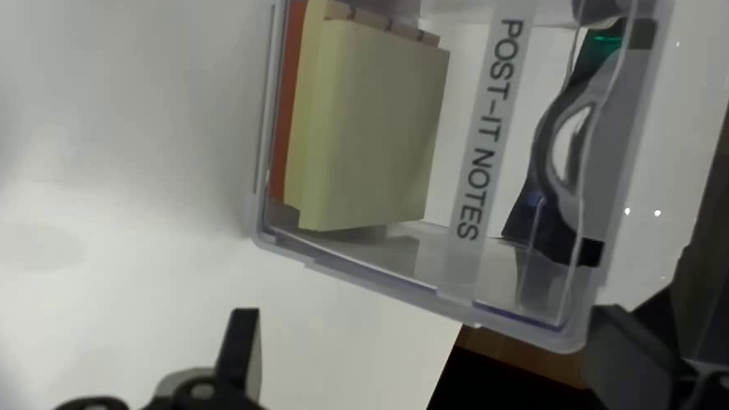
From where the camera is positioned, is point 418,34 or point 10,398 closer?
point 10,398

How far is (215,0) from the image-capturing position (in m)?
0.216

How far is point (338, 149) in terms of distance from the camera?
230 millimetres

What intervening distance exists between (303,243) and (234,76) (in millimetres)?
69

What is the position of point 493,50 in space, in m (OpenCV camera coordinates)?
(0.036, -0.043, 0.178)

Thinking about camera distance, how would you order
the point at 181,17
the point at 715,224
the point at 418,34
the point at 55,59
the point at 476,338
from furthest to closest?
1. the point at 715,224
2. the point at 476,338
3. the point at 418,34
4. the point at 181,17
5. the point at 55,59

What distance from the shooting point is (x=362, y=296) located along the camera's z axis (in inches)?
13.19

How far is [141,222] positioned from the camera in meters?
0.208

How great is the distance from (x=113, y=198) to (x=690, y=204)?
21.6 cm

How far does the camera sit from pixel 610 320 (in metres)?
0.153

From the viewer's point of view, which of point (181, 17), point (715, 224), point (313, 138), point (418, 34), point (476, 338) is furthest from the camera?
point (715, 224)

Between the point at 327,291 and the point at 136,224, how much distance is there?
0.124m

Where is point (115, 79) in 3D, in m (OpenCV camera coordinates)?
(-0.079, -0.040, 0.190)

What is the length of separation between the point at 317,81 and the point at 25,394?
14.5 centimetres

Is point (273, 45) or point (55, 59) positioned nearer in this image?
point (55, 59)

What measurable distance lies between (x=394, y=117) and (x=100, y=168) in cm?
11.8

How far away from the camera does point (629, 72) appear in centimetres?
16.5

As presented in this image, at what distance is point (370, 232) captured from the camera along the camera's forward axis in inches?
10.50

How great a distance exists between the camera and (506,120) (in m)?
0.177

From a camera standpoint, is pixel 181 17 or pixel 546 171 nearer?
pixel 546 171

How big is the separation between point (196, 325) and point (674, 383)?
17.2 centimetres

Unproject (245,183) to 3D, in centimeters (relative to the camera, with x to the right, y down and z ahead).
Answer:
(-4.9, -0.9, 24.5)

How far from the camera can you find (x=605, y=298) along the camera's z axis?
17.6 centimetres
